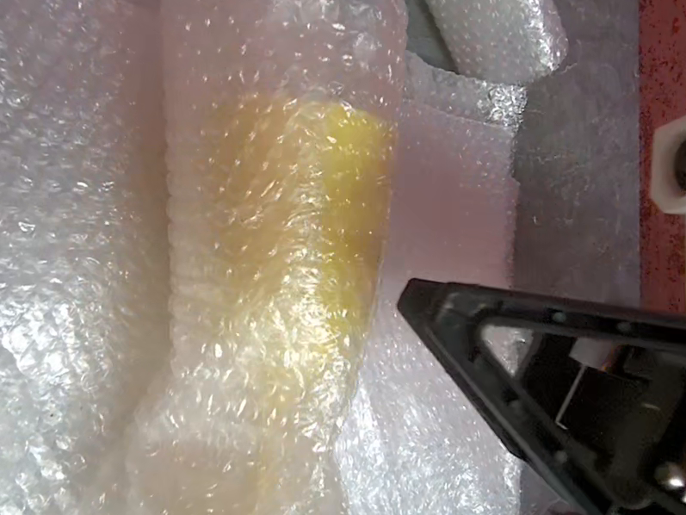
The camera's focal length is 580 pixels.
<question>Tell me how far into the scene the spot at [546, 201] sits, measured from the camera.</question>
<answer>58.7 cm</answer>
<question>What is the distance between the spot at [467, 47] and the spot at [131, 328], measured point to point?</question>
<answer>31.6 cm</answer>
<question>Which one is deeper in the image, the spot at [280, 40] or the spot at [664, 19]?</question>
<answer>The spot at [664, 19]</answer>
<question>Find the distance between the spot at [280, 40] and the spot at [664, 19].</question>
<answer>79.1 cm</answer>
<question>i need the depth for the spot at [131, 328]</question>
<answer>23.6 cm</answer>
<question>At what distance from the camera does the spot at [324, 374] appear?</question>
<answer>20.3 cm</answer>
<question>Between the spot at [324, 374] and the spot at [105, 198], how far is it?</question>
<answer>11.2 cm</answer>
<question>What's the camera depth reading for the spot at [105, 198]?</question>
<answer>22.8 cm</answer>
